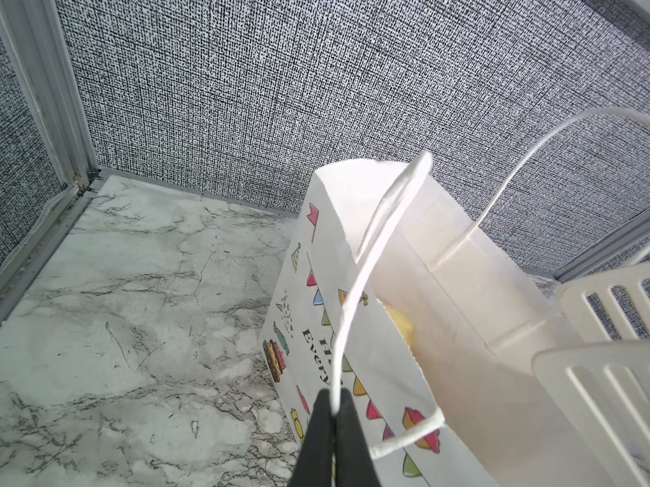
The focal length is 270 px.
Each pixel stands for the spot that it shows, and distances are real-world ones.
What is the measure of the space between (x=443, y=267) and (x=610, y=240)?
2.595ft

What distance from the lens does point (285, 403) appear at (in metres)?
0.298

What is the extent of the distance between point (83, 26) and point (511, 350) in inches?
22.17

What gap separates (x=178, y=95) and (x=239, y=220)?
0.643 feet

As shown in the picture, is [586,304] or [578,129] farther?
[578,129]

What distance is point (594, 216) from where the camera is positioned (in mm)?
639

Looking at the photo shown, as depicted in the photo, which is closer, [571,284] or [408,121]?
[571,284]

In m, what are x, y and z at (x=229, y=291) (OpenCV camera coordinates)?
(-0.137, 0.065, 0.391)

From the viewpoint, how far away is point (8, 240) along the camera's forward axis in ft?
1.205

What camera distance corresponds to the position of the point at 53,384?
26.8 cm

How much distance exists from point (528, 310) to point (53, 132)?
1.959ft

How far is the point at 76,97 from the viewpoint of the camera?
39.4 cm

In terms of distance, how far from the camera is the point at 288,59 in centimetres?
38.4

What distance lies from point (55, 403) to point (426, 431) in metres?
0.349

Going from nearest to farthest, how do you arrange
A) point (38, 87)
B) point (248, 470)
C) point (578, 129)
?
point (248, 470) → point (38, 87) → point (578, 129)

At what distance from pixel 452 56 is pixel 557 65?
168 mm

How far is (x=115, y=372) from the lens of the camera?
290 millimetres

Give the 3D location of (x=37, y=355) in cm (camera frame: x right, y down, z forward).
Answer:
(-29.1, 10.6, 27.7)

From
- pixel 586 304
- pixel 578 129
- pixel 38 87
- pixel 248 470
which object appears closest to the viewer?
pixel 586 304

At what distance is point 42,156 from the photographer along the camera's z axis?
39.5 cm

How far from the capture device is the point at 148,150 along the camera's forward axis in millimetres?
459

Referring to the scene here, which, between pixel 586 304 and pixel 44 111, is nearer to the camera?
pixel 586 304

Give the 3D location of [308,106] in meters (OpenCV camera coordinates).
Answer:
(-0.025, -0.201, 0.429)
